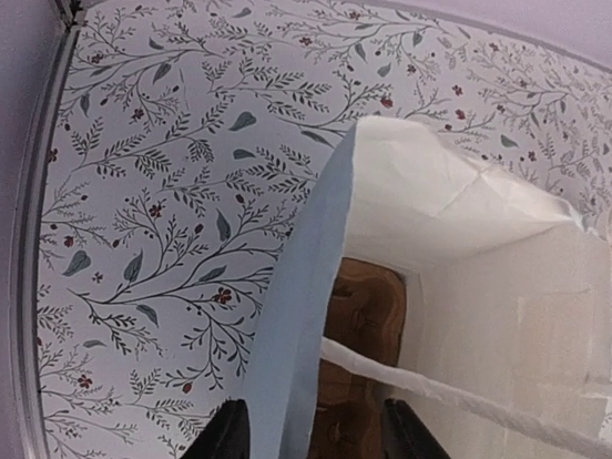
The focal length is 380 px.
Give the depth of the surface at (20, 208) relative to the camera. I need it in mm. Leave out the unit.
341
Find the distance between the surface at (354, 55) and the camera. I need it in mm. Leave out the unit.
440
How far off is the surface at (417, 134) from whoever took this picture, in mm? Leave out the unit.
125
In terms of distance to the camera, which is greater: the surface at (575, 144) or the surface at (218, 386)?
surface at (575, 144)
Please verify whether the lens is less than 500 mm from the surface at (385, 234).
Yep.
